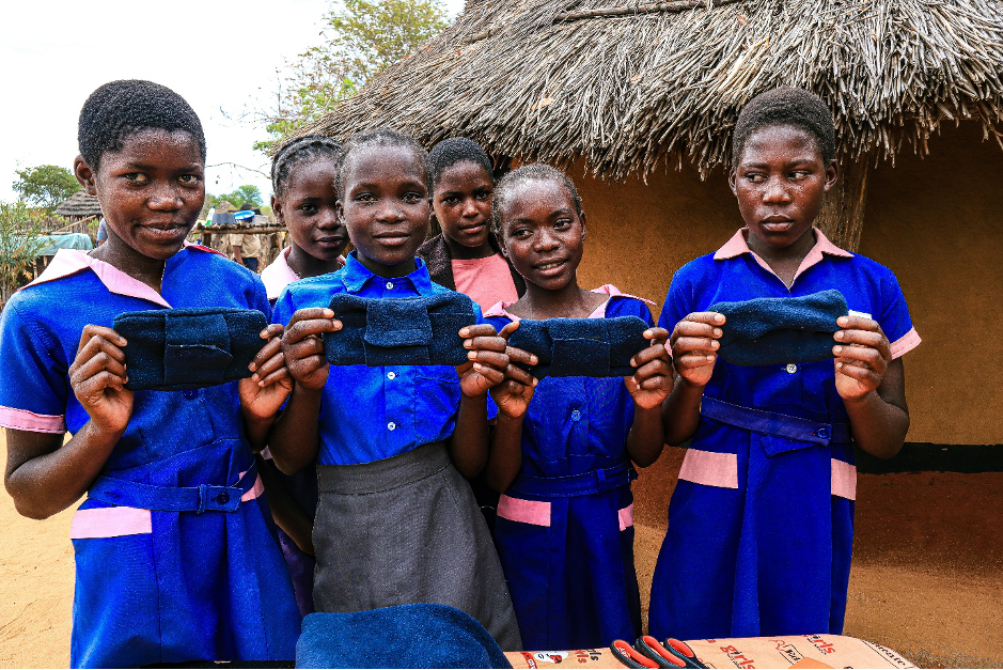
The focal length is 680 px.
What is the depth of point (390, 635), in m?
1.13
